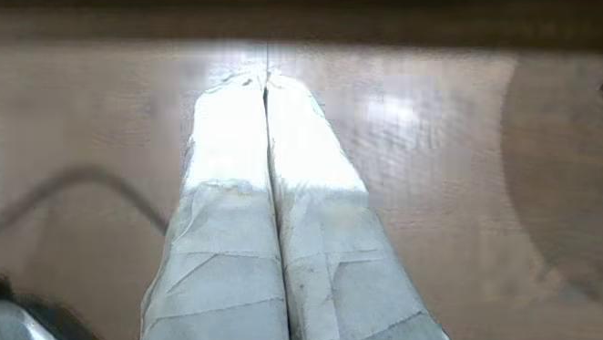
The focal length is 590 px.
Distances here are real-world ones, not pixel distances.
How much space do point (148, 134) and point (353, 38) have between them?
1.097ft

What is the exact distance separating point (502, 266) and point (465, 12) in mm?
368

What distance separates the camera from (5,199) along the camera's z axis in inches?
32.21

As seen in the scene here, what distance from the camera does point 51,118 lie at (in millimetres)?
832

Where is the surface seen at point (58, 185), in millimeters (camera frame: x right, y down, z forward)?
(-355, 24, 828)

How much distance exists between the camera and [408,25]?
0.894 m

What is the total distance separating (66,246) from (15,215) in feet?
0.296

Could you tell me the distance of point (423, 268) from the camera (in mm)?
870

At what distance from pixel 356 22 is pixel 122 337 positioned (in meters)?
0.570

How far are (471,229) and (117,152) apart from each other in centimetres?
51.6

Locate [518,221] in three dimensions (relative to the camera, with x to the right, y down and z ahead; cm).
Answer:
(29.8, 7.0, 88.6)

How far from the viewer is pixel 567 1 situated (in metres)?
0.915

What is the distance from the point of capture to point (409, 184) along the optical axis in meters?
0.877

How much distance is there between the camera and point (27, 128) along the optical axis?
0.828 m

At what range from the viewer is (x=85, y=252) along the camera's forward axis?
2.713ft

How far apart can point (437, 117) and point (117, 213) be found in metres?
0.484

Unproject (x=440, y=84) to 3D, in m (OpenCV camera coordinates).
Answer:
(0.198, -0.126, 0.892)

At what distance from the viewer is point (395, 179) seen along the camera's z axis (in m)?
0.876
